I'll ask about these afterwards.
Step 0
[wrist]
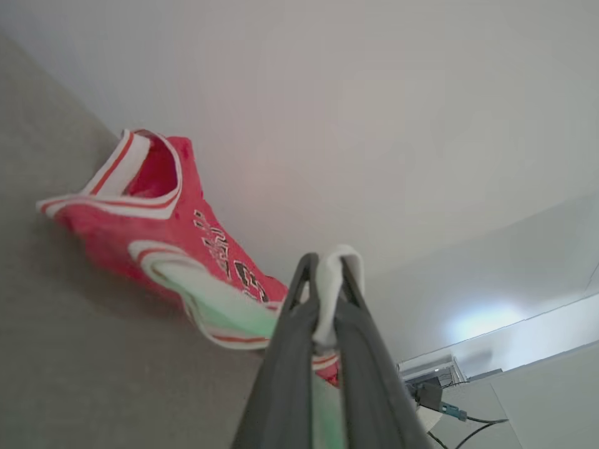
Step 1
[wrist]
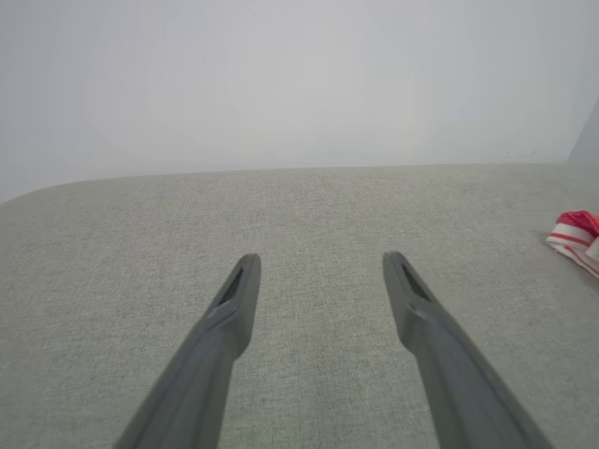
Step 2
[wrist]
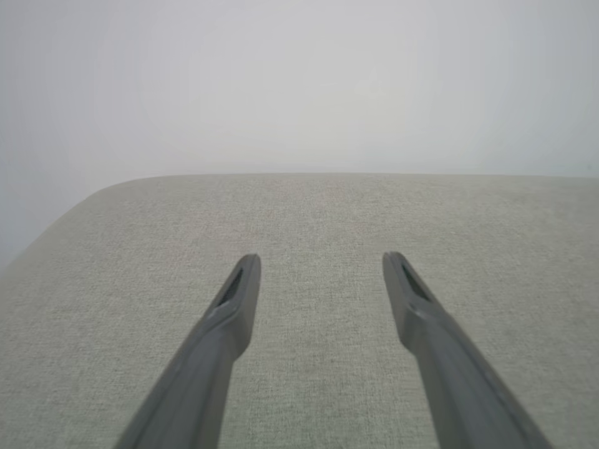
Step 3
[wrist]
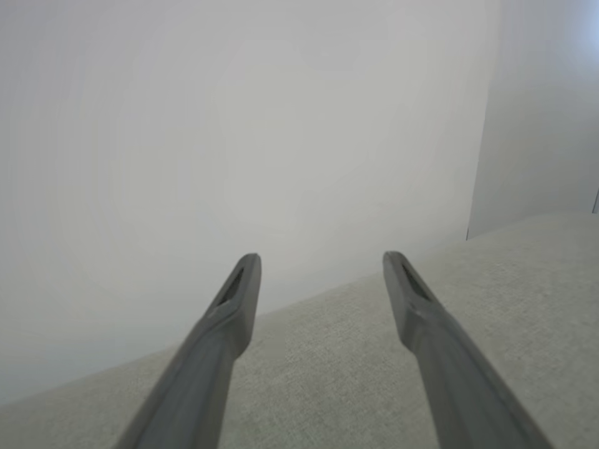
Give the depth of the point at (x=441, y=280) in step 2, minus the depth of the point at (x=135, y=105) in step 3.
-55 mm
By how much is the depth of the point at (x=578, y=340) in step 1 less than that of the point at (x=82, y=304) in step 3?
149 mm
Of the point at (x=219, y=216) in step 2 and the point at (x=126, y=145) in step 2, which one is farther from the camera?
the point at (x=126, y=145) in step 2
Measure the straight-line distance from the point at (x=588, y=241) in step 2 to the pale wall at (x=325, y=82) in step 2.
436 mm
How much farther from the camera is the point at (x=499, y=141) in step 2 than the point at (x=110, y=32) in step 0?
236 mm
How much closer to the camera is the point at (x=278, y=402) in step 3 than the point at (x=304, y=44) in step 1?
290 mm
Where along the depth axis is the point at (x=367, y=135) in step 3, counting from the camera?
445 mm
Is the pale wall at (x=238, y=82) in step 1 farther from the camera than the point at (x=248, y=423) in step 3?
yes
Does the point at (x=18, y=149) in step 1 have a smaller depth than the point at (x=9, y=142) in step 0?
no
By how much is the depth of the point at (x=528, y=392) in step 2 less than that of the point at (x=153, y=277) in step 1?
72 mm
